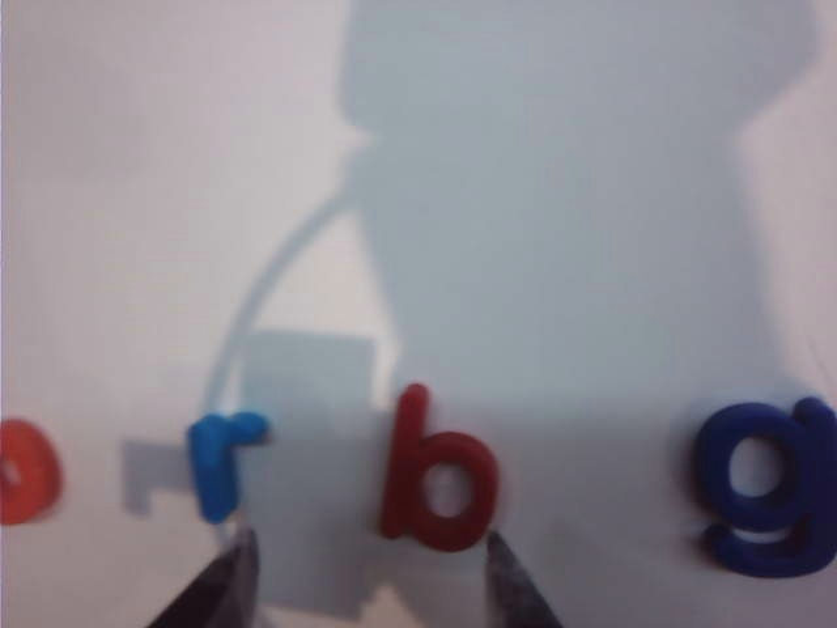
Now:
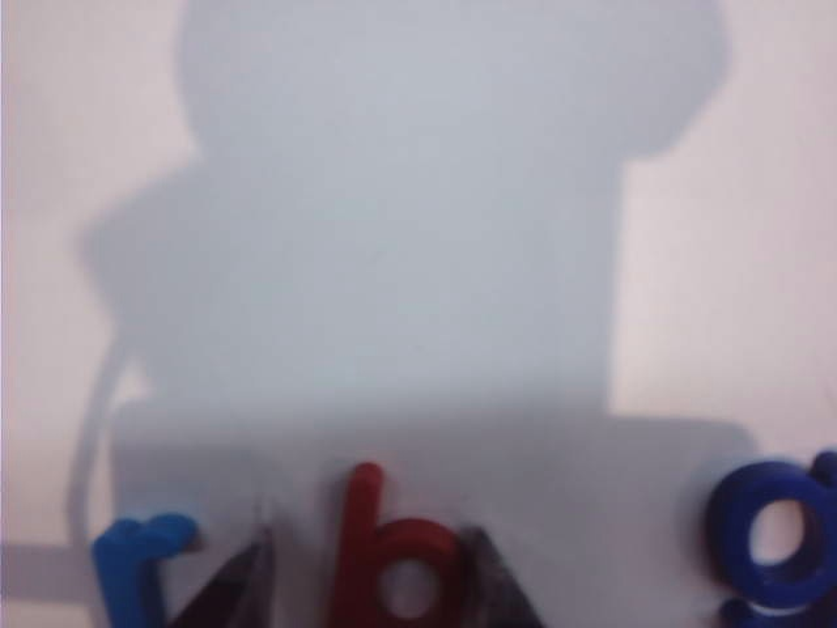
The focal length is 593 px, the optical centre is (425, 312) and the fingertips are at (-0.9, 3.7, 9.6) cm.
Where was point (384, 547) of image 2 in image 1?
[427, 452]
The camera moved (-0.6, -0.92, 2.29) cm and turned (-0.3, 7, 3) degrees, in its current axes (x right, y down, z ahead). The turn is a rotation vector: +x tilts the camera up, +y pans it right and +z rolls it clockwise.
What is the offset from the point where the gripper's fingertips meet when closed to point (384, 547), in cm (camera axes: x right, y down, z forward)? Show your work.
In image 1: (427, 452)
Lens distortion: small
Without the rotation = (427, 452) rotated by (0.3, -7, -3) degrees = (362, 451)
Parallax in y = 451 − 547 = -96 px
Pixels from centre = 451 − 312 = 139 px
Depth = (focal length × move down − pixels from centre × move ahead) / parallax = (593 × (-0.92) − 139 × 2.29) / (-96) = (-545.56 − 318.31) / (-96) = -863.87 / (-96) = 9.0 cm
Right of the camera = (x − centre x) × depth / focal length = (384 − 425) × 9.0 / 593 = -0.6 cm
Down from the camera = (y − centre y) × depth / focal length = (547 − 312) × 9.0 / 593 = 3.6 cm
From the fingertips = (right, down, depth) − fingertips = (-0.6, 3.6, 9.0) − (-0.9, 3.7, 9.6) = (0.3, -0.1, -0.6) cm
Is that point where the fingertips would close? yes
